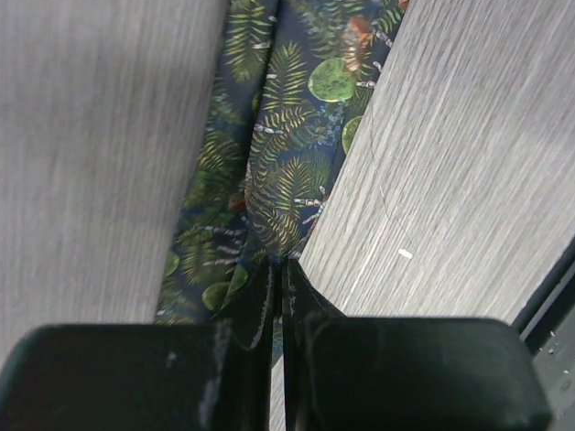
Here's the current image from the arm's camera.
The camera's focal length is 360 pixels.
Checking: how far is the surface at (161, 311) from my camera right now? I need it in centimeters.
16.6
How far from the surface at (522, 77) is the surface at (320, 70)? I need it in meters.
0.093
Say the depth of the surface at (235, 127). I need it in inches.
5.1
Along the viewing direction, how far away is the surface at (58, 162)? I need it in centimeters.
13.2
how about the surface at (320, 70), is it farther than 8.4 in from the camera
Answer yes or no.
No
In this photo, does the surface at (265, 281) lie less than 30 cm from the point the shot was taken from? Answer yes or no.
Yes
